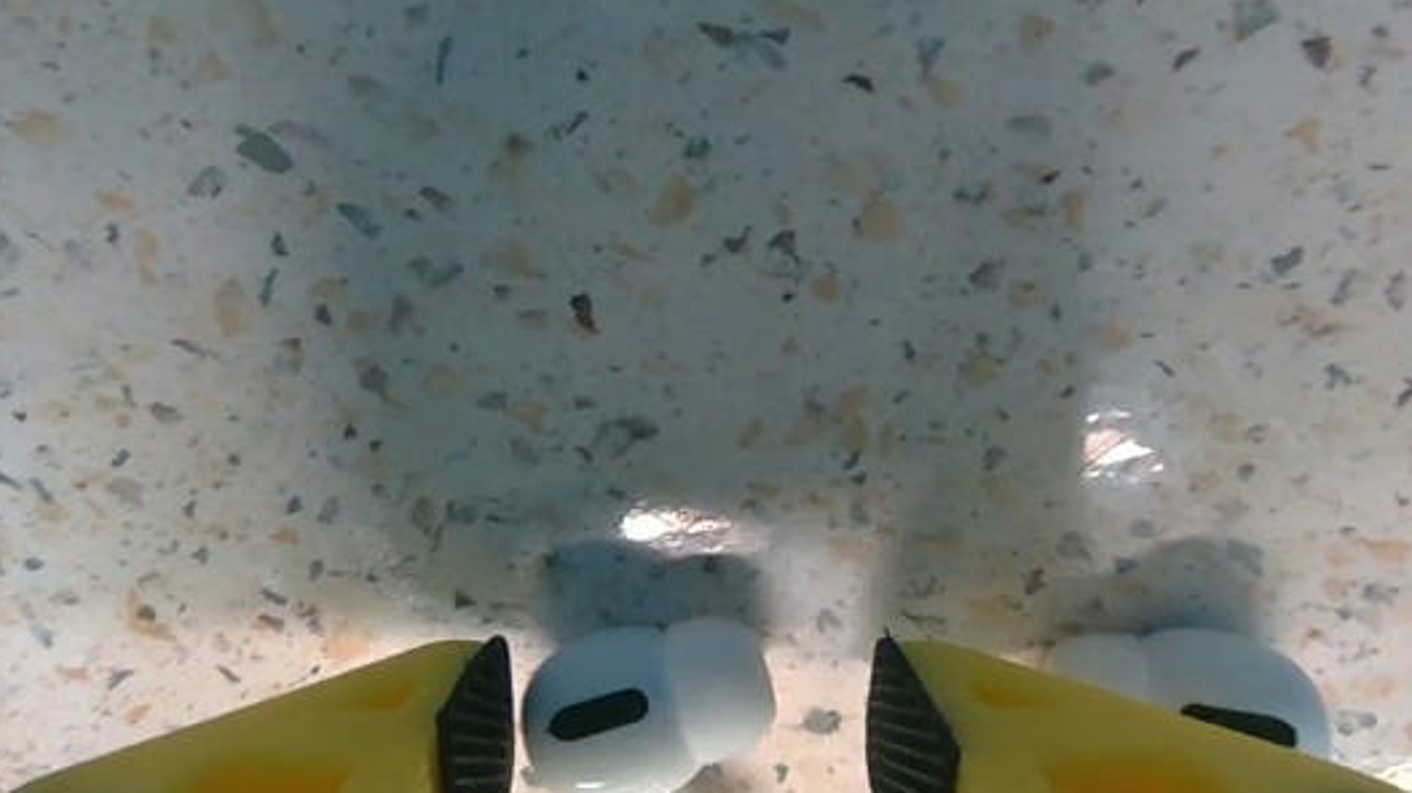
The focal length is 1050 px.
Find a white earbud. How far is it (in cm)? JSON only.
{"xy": [630, 708], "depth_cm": 8.8}
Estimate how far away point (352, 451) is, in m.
0.095
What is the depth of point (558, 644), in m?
0.101
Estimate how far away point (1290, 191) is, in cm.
8.1
